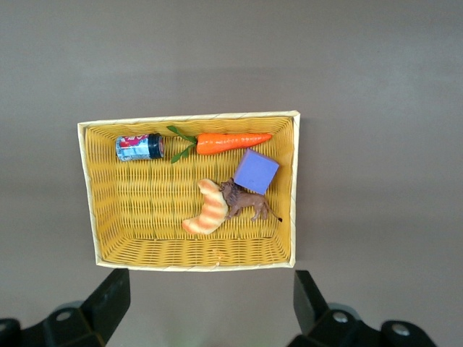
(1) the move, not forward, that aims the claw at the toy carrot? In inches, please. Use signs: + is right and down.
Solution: [-1.1, -2.9]
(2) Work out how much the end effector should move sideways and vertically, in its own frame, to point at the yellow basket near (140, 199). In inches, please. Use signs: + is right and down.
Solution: [-6.9, 1.5]
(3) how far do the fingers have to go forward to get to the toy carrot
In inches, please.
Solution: 14.3
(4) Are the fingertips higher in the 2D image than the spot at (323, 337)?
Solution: yes
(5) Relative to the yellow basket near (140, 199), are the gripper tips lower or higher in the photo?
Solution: lower
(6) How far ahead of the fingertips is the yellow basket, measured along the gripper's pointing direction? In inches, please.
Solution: 16.1
